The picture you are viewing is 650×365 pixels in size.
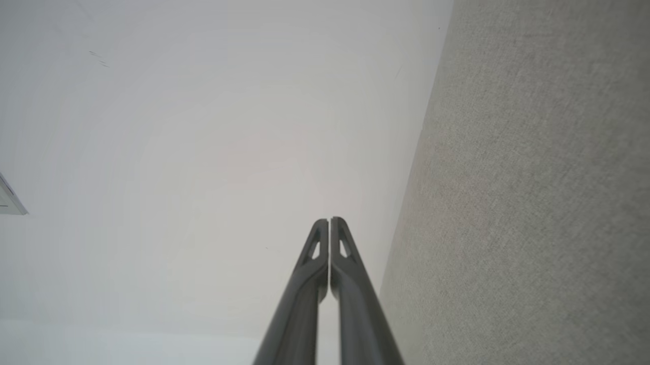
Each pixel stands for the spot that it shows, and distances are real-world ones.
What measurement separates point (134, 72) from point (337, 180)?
0.430 m

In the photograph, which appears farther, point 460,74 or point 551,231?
point 460,74

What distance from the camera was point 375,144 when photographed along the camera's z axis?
519 millimetres

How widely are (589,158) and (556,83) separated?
5.4 centimetres

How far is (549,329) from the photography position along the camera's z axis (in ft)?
0.489

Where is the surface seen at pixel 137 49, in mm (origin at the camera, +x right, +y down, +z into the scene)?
(-324, -224, 424)

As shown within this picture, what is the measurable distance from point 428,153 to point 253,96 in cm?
32.6

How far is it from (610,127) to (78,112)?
708mm

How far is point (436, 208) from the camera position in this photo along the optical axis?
307 mm

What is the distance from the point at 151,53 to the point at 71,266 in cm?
56.1

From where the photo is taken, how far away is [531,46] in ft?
0.576

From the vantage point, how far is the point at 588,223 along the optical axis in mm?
130

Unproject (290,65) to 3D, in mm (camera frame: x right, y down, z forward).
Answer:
(-63, -206, 454)

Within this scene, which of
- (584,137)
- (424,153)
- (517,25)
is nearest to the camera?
(584,137)

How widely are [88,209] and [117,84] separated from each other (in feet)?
0.953

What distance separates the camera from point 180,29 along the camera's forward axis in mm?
420

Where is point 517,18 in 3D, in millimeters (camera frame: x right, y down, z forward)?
(150, -126, 191)

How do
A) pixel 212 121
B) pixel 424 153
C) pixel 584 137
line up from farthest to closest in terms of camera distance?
pixel 212 121
pixel 424 153
pixel 584 137

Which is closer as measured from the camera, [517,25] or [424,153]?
[517,25]

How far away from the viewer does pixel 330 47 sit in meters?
0.447

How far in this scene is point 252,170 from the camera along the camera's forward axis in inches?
20.83

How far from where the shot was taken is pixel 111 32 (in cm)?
41.0
